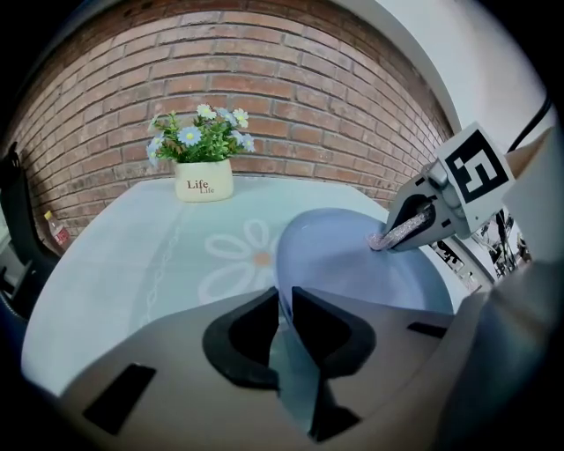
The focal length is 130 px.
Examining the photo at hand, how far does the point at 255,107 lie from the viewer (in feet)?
0.968

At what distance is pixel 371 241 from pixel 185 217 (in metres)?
0.312

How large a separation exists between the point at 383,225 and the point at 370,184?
49.2 centimetres

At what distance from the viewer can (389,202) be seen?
704 mm

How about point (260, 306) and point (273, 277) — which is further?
point (273, 277)

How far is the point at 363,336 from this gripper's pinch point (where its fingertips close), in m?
0.073

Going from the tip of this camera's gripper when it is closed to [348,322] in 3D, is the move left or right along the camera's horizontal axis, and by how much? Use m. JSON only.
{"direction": "right", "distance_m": 0.026}

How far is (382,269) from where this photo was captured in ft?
0.526

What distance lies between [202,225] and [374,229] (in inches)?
11.25

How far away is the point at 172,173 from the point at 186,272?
0.377m

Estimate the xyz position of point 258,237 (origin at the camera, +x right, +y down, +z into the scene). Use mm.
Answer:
(-33, 18, 185)

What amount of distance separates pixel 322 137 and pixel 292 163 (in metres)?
0.138

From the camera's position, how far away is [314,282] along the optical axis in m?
0.143

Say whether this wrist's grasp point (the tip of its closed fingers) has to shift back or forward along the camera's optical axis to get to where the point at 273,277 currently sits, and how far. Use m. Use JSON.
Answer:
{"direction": "forward", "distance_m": 0.030}

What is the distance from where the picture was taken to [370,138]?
431 mm

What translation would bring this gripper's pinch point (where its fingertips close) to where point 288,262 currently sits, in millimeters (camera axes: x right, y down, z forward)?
(-1, -9, 39)

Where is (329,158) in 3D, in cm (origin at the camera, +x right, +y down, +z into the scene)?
(17.3, -24.3, 44.8)

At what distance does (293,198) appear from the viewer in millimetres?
311

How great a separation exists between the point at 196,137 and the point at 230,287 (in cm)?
20.8

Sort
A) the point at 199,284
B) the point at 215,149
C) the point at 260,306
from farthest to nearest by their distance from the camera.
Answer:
the point at 215,149, the point at 199,284, the point at 260,306

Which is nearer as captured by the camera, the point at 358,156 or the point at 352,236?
the point at 352,236

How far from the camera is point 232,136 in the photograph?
0.219 m

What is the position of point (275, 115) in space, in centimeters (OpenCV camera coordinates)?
(-2.0, -31.6, 32.2)

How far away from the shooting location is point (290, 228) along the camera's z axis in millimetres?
169

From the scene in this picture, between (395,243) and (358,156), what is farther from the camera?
(358,156)

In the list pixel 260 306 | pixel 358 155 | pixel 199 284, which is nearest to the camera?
pixel 260 306

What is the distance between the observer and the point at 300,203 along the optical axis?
0.294m
